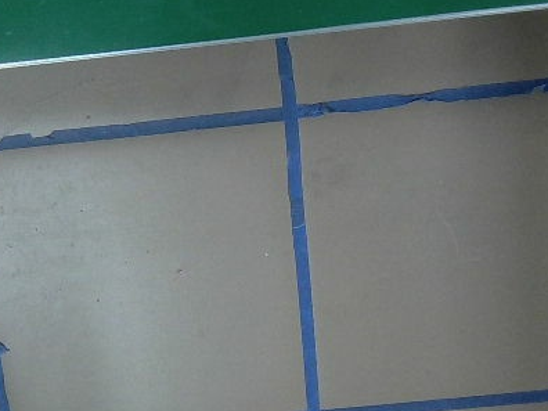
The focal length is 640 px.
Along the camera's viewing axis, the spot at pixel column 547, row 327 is 20.0 inches out.
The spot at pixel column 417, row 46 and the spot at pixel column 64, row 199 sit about 11.0 inches from each other.
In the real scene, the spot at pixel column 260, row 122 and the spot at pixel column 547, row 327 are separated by 10.7 inches, point to point.
